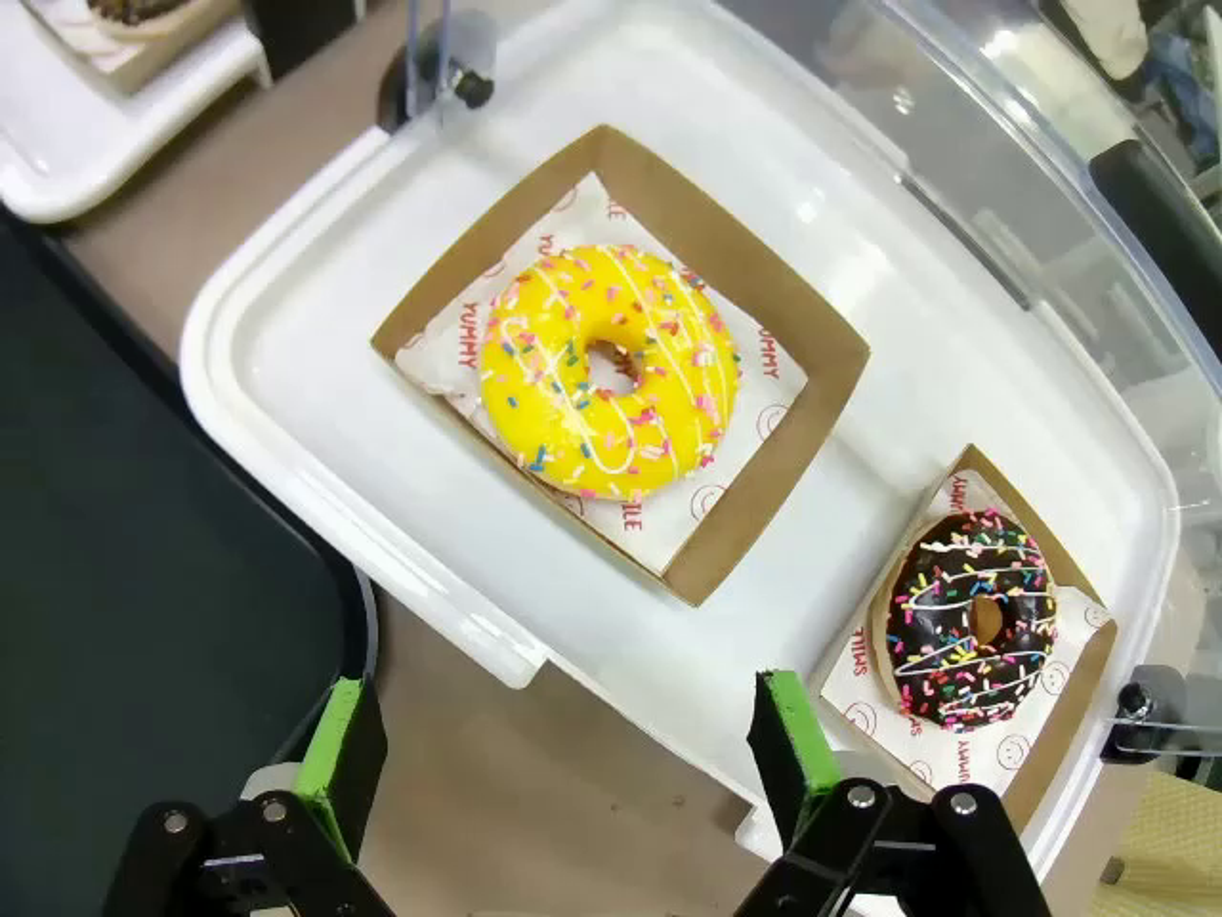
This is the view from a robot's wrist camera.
Query: If a pointer landed on the yellow donut at (600, 444) when it was meant for the chocolate donut at (974, 568), which direction would correct it, left or right?
a: left
b: right
Result: b
Query: From the camera's view, which way should the yellow donut at (600, 444) not be slid if it is meant to get closer to the chocolate donut at (974, 568) sideways: left or right?
a: left
b: right
Result: a
